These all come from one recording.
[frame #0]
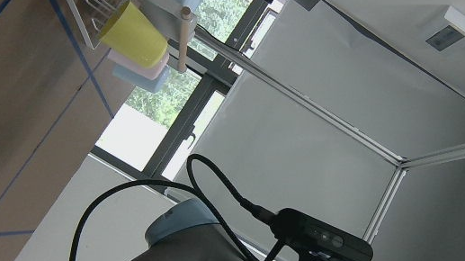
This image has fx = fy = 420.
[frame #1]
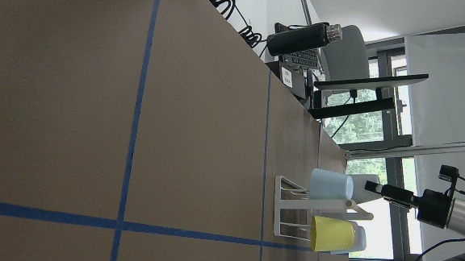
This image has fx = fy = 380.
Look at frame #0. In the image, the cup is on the left.
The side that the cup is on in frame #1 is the right.
